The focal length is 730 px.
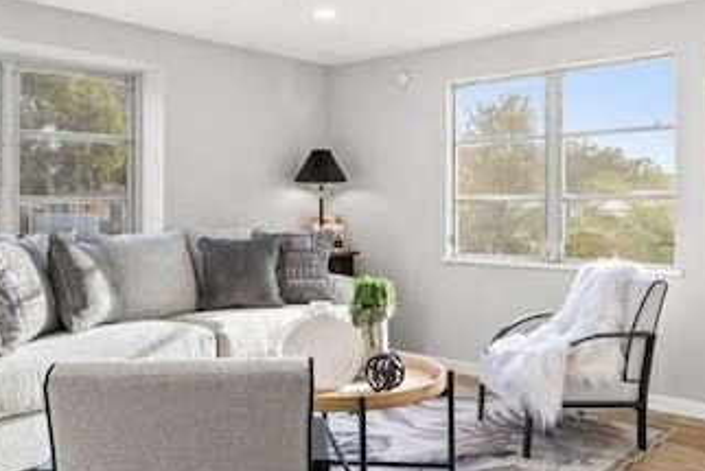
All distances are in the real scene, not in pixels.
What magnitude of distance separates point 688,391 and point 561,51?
6.89 ft

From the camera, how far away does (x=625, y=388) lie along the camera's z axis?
136 inches

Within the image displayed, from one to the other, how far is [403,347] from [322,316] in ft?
8.56

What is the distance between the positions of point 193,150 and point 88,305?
5.42ft

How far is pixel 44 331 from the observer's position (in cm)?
341

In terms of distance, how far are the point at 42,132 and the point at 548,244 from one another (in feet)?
10.4

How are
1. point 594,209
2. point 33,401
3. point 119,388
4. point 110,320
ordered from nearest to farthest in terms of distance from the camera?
point 119,388
point 33,401
point 110,320
point 594,209

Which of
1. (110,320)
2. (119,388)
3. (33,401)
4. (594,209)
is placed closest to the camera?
(119,388)

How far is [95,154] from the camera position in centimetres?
465

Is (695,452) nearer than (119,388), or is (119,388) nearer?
(119,388)

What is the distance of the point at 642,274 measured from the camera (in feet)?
11.9

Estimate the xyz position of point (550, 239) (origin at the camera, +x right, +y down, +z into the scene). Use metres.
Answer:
(1.26, 0.02, 4.61)

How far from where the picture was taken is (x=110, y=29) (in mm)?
4402

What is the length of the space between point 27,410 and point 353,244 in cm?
295

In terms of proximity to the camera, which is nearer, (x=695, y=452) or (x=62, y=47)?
(x=695, y=452)

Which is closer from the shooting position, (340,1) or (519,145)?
(340,1)

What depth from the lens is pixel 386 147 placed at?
5373mm

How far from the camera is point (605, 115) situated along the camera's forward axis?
437 centimetres

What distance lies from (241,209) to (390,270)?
1174mm

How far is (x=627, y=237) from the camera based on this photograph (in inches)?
169

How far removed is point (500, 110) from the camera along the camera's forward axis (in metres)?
4.85

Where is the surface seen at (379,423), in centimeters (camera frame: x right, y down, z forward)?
(15, 98, 389)

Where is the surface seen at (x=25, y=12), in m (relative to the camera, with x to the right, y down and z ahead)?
(-1.80, -1.24, 4.01)
